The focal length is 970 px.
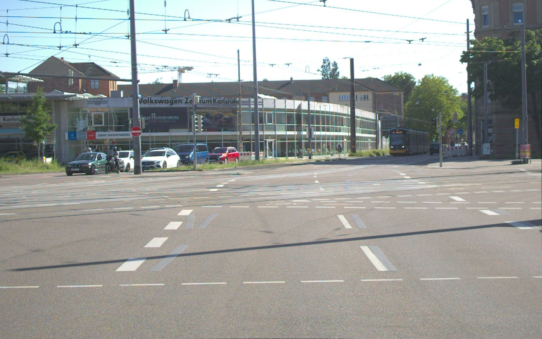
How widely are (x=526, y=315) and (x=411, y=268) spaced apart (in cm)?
364

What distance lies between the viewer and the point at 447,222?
19.4 meters

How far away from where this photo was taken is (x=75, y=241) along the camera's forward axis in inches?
632

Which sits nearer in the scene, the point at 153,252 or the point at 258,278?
the point at 258,278

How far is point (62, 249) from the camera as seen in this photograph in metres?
15.0

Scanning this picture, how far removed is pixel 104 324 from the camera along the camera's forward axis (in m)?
8.56

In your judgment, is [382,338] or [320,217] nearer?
[382,338]

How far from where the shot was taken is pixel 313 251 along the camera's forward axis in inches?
574

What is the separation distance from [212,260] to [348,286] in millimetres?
2887

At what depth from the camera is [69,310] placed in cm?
946

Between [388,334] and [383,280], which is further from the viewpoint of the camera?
[383,280]

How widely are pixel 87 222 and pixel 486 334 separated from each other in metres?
12.5

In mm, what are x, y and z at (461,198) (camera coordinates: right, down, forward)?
(5183, 864, 26042)

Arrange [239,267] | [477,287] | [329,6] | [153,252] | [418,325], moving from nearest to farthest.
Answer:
[418,325] → [477,287] → [239,267] → [153,252] → [329,6]

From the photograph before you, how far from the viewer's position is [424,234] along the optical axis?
17283 millimetres

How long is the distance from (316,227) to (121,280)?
7374 millimetres

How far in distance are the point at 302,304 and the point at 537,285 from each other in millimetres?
3080

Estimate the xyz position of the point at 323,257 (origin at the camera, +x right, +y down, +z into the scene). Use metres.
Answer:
(0.77, 1.30, 13.90)

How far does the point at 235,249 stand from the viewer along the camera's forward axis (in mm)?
14859

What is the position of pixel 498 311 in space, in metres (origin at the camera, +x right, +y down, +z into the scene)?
(2.25, 1.41, 9.47)

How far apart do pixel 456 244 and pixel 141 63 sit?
41147mm

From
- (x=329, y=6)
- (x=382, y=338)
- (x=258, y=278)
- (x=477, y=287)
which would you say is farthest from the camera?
(x=329, y=6)

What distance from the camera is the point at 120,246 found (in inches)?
601
